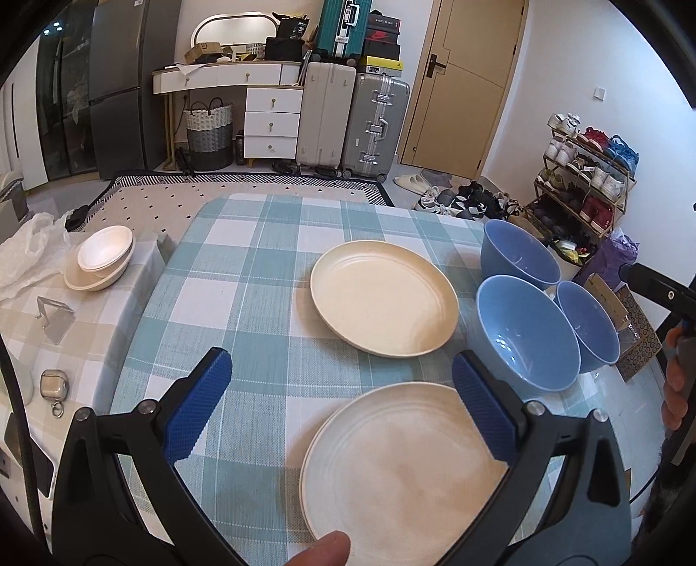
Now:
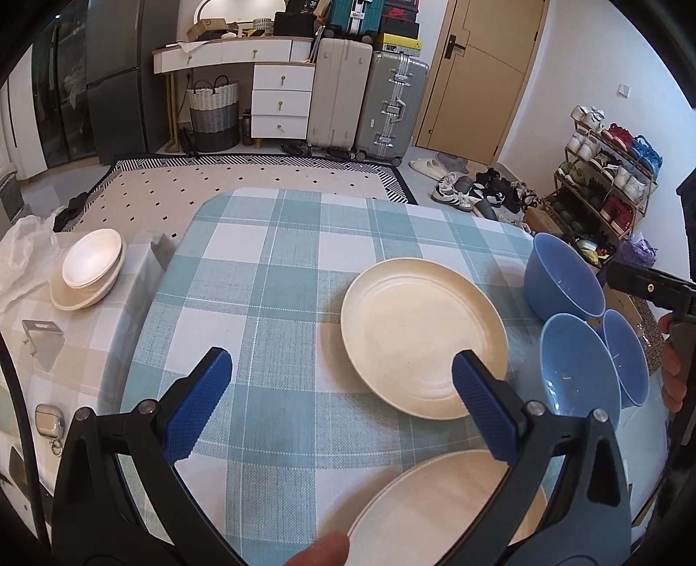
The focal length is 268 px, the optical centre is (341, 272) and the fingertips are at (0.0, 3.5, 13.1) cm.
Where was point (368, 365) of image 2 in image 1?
[335, 317]
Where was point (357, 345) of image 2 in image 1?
[326, 304]
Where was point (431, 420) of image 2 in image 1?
[390, 362]
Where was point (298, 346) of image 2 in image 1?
[277, 304]
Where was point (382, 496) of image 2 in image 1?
[340, 411]
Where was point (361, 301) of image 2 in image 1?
[329, 272]
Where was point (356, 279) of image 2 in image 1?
[324, 255]
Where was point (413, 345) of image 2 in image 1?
[375, 305]
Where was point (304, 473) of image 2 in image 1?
[276, 400]
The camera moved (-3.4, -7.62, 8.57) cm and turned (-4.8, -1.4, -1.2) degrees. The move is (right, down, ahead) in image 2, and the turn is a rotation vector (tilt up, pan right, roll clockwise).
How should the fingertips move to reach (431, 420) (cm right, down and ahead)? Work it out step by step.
Same point in image 1: (390, 362)
Lens distortion: too large to triangulate
Depth ≈ 26.6 cm
Right of the camera ≈ 10.5 cm
Down from the camera ≈ 17.3 cm
From the fingertips = (right, down, depth) - fingertips = (10.5, 17.3, 26.6) - (0.0, 3.5, 13.1) = (10.5, 13.8, 13.5) cm
Between the fingers? no
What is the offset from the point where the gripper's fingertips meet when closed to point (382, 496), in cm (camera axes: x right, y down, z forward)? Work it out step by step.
Same point in image 1: (340, 411)
Lens distortion: too large to triangulate
Depth ≈ 17.4 cm
Right of the camera ≈ 3.6 cm
Down from the camera ≈ 20.0 cm
From the fingertips = (right, down, depth) - fingertips = (3.6, 20.0, 17.4) - (0.0, 3.5, 13.1) = (3.6, 16.5, 4.3) cm
Between the fingers? no
